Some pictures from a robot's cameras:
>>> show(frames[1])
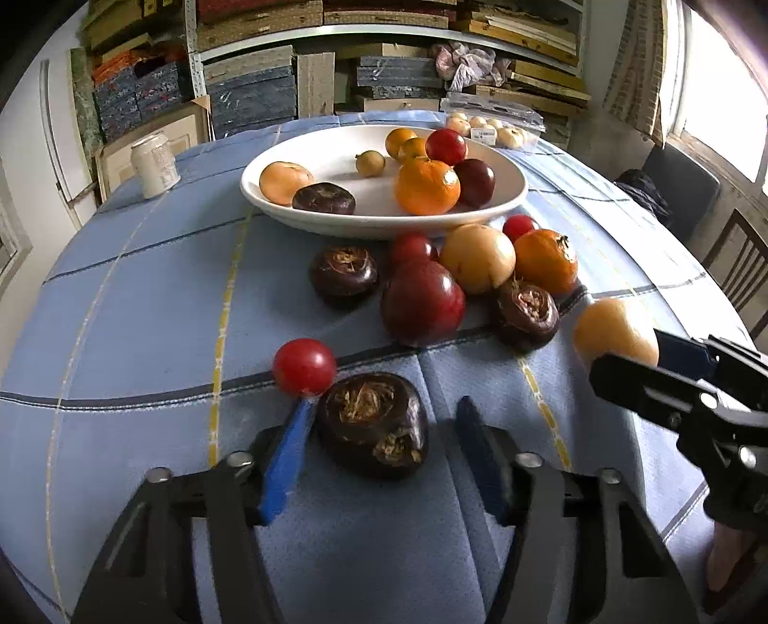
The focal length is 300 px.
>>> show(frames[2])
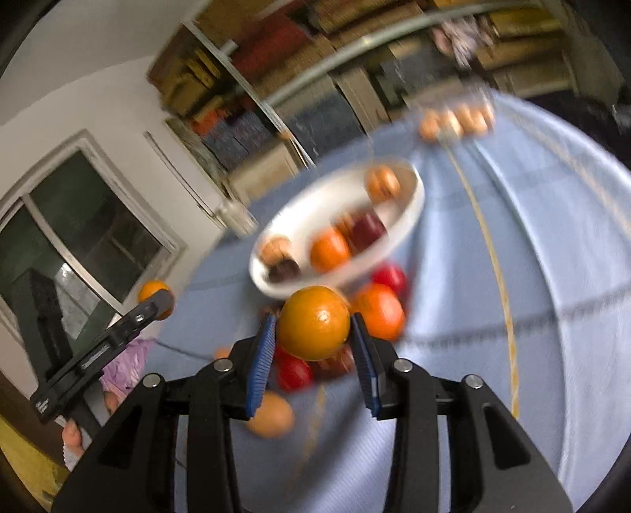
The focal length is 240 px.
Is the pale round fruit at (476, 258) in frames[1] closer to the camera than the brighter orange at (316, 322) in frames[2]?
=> No
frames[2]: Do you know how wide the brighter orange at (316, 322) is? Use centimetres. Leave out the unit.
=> 3.5
